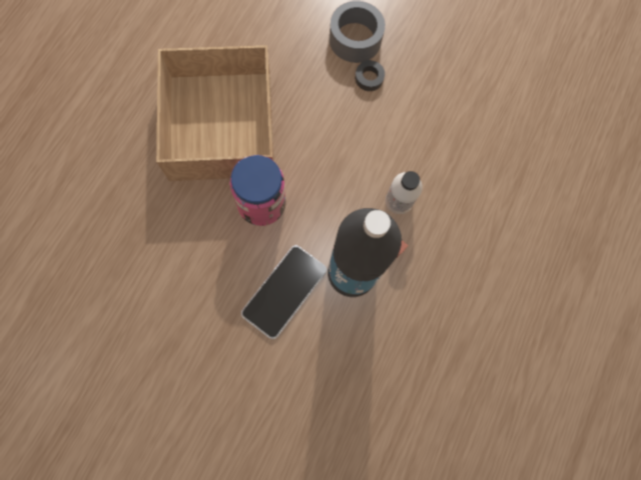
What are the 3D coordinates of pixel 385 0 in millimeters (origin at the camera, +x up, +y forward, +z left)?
(491, 1079, -132)

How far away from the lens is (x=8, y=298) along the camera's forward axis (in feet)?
2.940

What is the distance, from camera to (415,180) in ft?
2.836

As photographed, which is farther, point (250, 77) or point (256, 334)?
point (250, 77)

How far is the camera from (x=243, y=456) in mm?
847

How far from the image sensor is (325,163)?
98.2 centimetres

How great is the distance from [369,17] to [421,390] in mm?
708

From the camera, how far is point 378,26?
1006 mm

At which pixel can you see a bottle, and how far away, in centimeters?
[404,192], 88.0 centimeters

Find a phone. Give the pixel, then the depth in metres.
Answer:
[283,292], 0.909 metres

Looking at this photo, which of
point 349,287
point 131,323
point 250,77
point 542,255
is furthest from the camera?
point 250,77

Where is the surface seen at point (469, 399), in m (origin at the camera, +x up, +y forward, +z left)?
(-0.268, 0.884, -0.249)

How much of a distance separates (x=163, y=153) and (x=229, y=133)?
13.5 cm

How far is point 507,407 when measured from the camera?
883 millimetres

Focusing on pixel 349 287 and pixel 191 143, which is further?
pixel 191 143

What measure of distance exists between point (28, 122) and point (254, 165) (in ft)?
1.542

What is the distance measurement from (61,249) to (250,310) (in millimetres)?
350

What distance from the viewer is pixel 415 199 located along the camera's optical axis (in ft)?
2.933

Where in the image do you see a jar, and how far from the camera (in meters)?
(258,190), 0.830 meters

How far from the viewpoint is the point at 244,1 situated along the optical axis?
1065 millimetres
